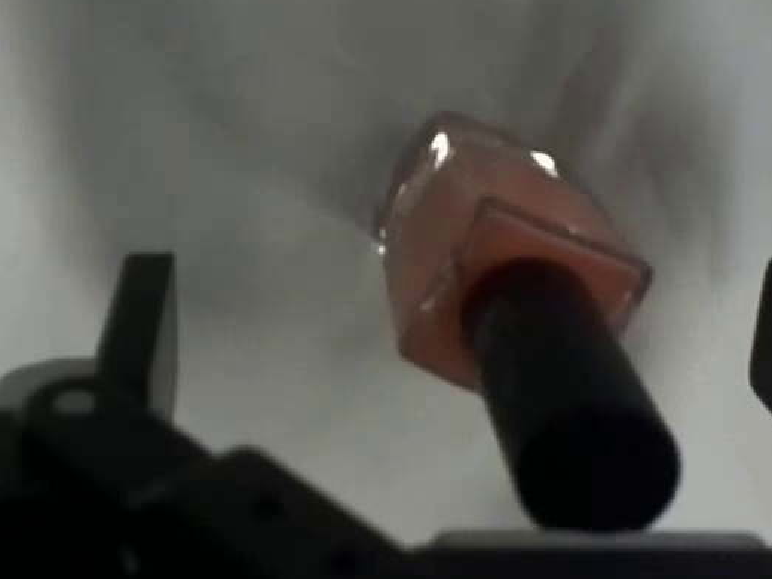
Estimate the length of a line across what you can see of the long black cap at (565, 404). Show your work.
True size ~ 1.7 cm
Edge pixels: (499, 441), (633, 368)
Size in pixels = sqrt((633 - 499)**2 + (441 - 368)**2) = 153 px
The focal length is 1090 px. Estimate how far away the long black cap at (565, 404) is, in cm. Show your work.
Depth = focal length * true size / size in pixels = 1090 * 1.7 / 153 = 12.1 cm
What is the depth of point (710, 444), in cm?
20.2
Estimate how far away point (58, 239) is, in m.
0.19
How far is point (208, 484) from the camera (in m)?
0.09
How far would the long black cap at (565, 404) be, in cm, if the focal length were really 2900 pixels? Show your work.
Depth = focal length * true size / size in pixels = 2900 * 1.7 / 153 = 32.2 cm
